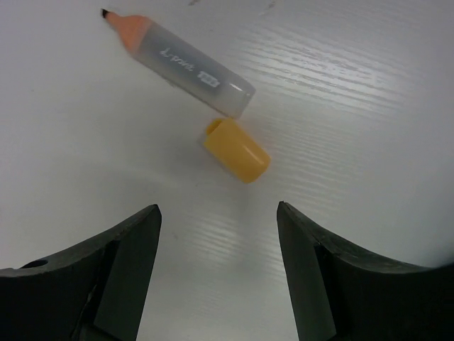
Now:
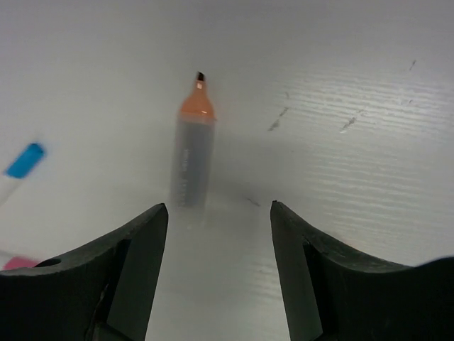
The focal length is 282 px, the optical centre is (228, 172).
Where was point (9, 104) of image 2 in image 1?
out of view
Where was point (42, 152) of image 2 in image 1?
out of view
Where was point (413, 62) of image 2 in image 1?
out of view
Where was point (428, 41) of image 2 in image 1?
out of view
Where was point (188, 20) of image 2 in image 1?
out of view
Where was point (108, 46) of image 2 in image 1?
out of view
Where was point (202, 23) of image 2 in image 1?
out of view
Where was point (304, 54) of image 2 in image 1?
out of view
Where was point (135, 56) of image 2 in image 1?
out of view
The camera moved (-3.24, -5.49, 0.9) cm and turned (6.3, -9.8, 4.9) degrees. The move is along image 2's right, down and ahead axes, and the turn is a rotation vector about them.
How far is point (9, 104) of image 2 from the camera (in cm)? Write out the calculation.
Match in image 1: out of view, so can't triangulate
Depth by eye ≈ 20.5 cm
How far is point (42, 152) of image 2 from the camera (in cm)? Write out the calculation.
Match in image 1: out of view, so can't triangulate
Depth by eye ≈ 20.5 cm
